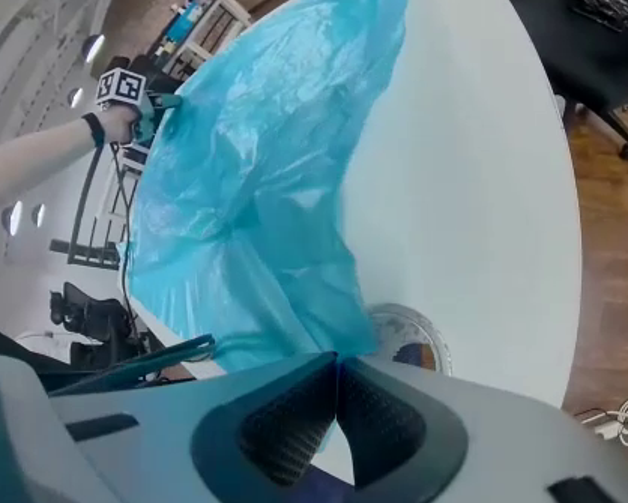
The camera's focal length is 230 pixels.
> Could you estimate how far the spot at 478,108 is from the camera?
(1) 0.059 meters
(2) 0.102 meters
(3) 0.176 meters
(2)
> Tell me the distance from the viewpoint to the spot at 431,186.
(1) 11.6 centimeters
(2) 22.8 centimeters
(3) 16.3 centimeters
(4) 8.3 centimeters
(1)
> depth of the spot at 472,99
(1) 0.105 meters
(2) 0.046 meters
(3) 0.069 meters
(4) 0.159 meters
(1)
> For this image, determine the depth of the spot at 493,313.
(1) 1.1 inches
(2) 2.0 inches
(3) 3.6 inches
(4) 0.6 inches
(3)
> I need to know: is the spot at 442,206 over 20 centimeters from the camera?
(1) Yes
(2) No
(2)
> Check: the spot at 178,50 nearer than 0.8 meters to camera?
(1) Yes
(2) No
(2)
